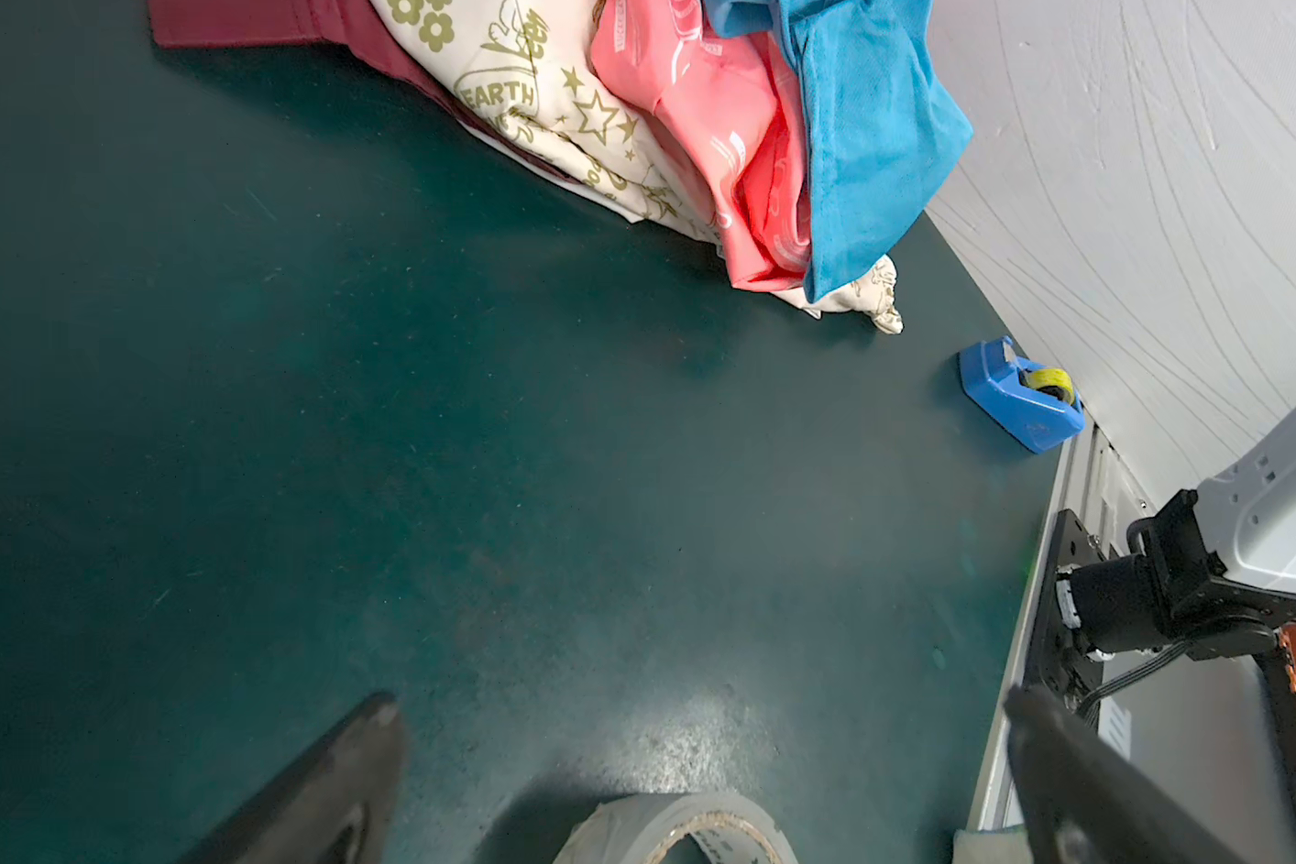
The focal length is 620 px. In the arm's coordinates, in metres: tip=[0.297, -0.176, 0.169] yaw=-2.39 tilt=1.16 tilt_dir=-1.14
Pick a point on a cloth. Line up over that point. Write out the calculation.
Cloth: pixel (690, 89)
Going straight down, the gripper lands at: (416, 793)
Error right in the image ≈ 0.039 m
Error up in the image ≈ 0.277 m
Image right, in the arm's axes = (cos(yaw), sin(yaw)) = (cos(-2.39), sin(-2.39)) = (-0.731, -0.683)
Image up, in the arm's axes = (-sin(yaw), cos(yaw)) = (0.683, -0.731)
Move = error right * image right + error up * image up = 0.039 * (-0.731, -0.683) + 0.277 * (0.683, -0.731) = (0.161, -0.229) m
Target = tip + move = (0.297, -0.176) + (0.161, -0.229) = (0.458, -0.405) m
Distance to move = sqrt(0.161^2 + (-0.229)^2) = 0.280 m
Lined up before moving (within 0.02 m)? 0.280 >= 0.02, so no
